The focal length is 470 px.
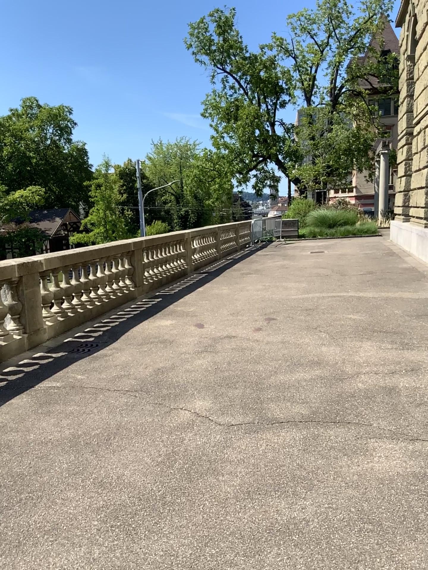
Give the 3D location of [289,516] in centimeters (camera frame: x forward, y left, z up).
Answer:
(229, -37, -115)

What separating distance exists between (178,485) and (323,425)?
1110 mm

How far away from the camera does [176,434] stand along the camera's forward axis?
3.21m

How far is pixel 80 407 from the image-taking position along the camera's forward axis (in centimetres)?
376

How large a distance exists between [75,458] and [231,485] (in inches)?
40.7

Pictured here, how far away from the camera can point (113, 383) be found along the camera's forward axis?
4328mm

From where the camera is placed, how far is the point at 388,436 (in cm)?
298

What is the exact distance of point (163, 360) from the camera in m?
4.98

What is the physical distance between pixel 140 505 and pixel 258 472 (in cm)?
68

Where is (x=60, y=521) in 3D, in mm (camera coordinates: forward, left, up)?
(2375, 765, -1214)

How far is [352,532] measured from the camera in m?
2.15

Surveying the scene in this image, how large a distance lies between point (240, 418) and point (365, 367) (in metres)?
1.44

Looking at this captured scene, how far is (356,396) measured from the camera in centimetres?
362

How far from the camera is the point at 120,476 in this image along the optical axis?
274 centimetres

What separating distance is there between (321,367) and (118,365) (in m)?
2.07

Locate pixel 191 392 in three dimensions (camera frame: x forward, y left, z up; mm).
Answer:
(3984, 179, -951)

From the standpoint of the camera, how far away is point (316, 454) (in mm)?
2836
